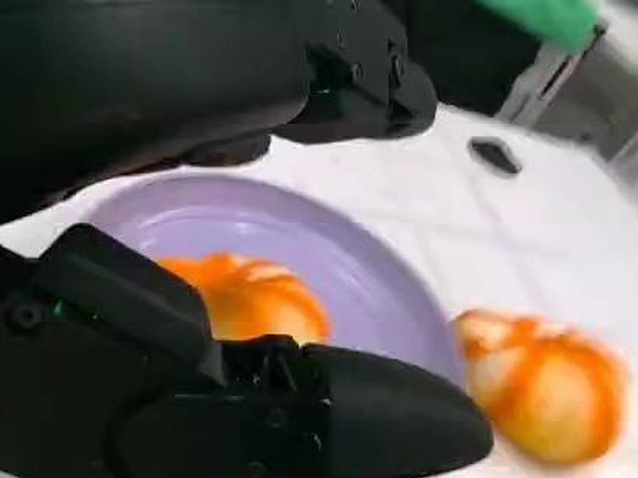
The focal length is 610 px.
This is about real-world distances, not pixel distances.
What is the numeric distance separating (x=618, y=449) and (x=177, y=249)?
0.27 metres

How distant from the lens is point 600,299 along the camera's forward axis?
46.6 cm

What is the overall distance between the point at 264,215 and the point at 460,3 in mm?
568

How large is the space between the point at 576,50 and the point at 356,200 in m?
0.58

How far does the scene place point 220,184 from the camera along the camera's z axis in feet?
1.12

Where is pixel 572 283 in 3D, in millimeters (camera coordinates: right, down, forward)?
(194, 35, 466)

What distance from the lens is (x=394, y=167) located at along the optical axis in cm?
48.8

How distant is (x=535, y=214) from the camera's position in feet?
1.73

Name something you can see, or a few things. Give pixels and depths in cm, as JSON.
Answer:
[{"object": "plate", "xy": [360, 262], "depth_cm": 34.5}]

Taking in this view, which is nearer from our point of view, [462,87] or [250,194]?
[250,194]

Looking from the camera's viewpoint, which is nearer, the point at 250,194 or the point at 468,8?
the point at 250,194

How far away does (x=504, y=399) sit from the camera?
30.3 centimetres

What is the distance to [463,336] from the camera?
32.3cm

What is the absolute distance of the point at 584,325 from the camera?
43.0cm

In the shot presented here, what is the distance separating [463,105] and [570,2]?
0.614 feet

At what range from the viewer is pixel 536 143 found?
646 millimetres

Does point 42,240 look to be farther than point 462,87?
No

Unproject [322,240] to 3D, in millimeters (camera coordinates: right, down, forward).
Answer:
(2, 1, 350)
